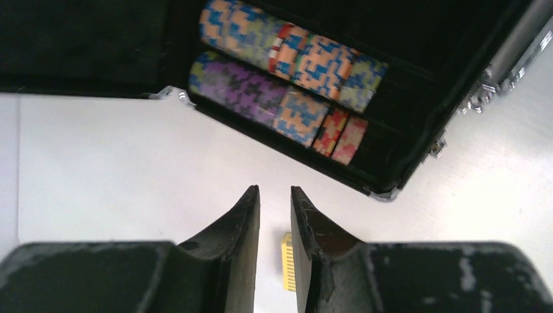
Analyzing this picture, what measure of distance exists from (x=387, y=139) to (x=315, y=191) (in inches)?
3.64

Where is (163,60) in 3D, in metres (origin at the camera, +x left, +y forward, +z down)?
(0.098, 0.239, -0.083)

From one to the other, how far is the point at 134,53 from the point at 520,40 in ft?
0.935

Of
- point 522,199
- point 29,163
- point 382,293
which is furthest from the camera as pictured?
point 29,163

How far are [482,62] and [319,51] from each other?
101mm

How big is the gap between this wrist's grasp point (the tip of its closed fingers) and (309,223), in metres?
0.059

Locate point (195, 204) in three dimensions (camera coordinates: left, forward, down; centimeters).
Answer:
(10.1, 34.4, 5.8)

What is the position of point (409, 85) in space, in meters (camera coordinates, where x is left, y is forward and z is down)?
(-0.100, 0.211, -0.054)

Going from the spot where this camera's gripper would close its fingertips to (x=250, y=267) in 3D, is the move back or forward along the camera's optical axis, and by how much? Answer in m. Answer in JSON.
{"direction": "back", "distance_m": 0.058}

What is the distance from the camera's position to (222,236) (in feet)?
0.263

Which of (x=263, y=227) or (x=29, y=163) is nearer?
(x=263, y=227)

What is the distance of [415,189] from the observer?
0.254 metres

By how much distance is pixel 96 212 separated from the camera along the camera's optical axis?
0.409 meters

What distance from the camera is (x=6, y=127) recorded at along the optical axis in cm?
37.2

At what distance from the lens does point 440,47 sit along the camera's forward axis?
0.197m

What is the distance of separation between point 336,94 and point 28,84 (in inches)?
8.26

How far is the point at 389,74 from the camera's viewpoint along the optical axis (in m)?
0.211

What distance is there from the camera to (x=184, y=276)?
39 millimetres

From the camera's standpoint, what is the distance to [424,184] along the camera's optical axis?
9.86 inches

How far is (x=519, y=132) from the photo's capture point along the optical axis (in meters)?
0.213

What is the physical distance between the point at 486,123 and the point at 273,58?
0.570 feet

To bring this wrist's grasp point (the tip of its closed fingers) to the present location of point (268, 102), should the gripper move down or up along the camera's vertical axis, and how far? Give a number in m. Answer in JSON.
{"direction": "up", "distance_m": 0.061}

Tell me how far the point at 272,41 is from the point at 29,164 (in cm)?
43.7

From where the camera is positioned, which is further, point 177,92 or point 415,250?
point 177,92

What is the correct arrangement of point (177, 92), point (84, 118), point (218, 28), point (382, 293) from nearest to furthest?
point (382, 293) < point (218, 28) < point (177, 92) < point (84, 118)

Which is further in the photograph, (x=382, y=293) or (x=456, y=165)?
(x=456, y=165)

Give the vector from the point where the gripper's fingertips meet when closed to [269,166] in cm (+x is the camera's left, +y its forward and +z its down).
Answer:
(0.8, 14.4, -0.8)
